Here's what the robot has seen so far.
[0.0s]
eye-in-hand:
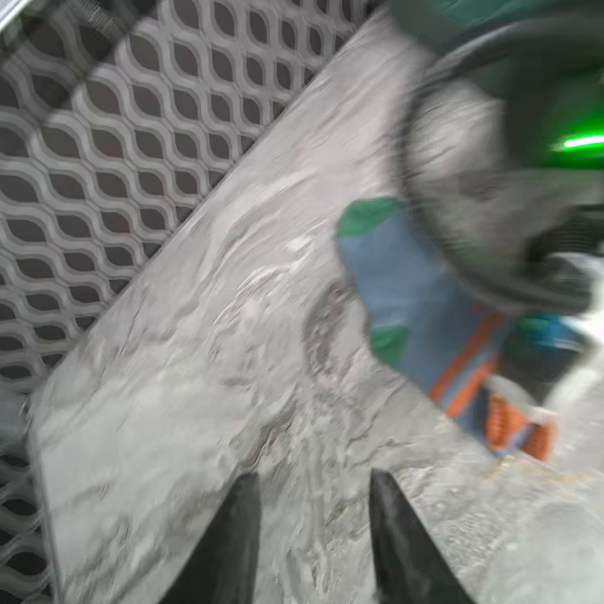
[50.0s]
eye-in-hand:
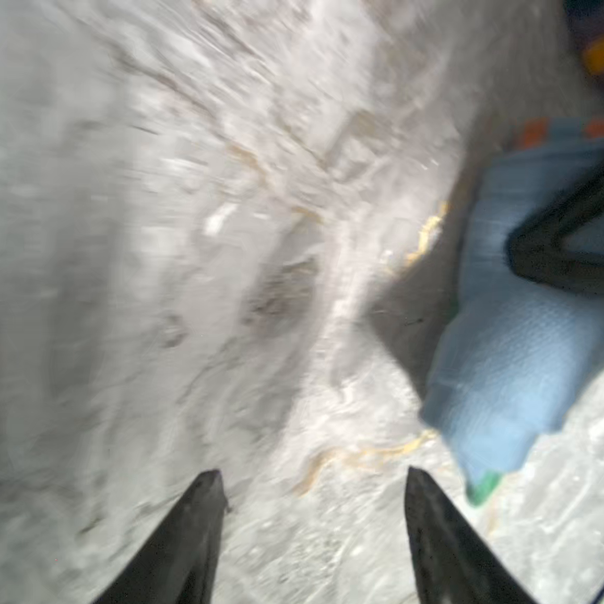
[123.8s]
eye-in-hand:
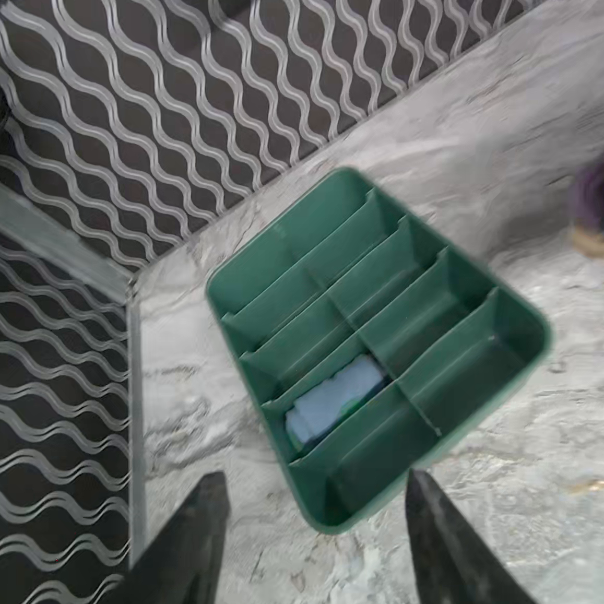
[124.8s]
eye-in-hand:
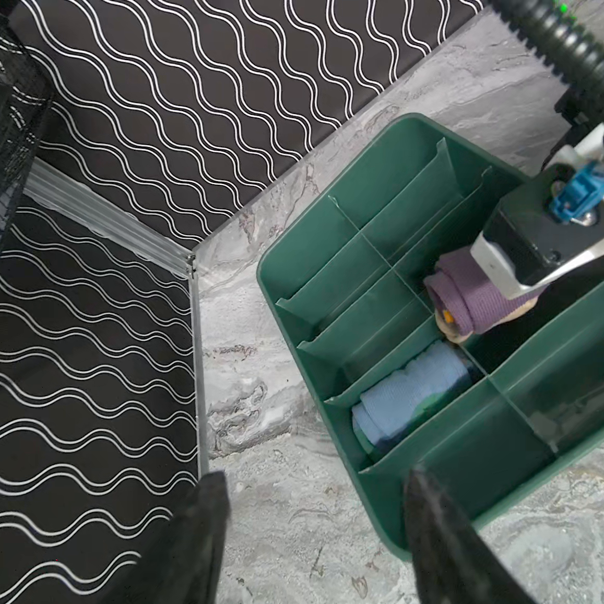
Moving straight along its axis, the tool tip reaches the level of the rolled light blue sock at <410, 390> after 159 mm.
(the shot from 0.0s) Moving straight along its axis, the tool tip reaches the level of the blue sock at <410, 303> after 262 mm.
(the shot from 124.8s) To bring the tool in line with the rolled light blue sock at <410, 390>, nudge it right.
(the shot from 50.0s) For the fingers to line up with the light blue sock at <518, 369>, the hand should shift 62 mm to the right.
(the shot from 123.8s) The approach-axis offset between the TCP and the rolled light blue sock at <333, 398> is 191 mm.
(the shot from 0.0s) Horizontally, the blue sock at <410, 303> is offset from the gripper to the right.
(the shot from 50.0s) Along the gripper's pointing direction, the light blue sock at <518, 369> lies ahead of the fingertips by 23 mm.
